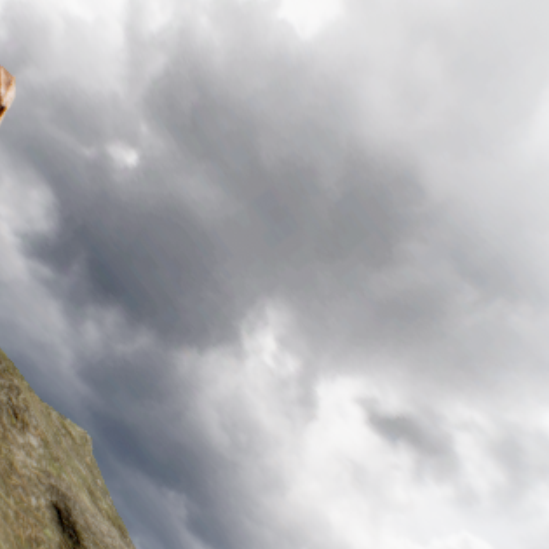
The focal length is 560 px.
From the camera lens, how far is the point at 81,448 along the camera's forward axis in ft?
219

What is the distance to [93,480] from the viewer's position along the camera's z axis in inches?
2498

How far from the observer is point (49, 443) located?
4439 cm

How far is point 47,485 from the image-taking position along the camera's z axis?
126 feet

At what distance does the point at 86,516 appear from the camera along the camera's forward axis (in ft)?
129

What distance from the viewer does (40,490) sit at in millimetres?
36325

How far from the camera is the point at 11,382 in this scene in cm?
4468

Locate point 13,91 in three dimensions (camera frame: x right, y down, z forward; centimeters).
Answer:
(-1114, -759, 2256)

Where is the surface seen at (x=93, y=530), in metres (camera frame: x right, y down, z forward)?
(-13.62, 18.77, 38.54)

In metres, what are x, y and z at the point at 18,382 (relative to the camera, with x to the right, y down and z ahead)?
(-23.46, 9.74, 47.29)

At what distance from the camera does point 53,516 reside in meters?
35.1

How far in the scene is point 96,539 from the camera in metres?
37.9
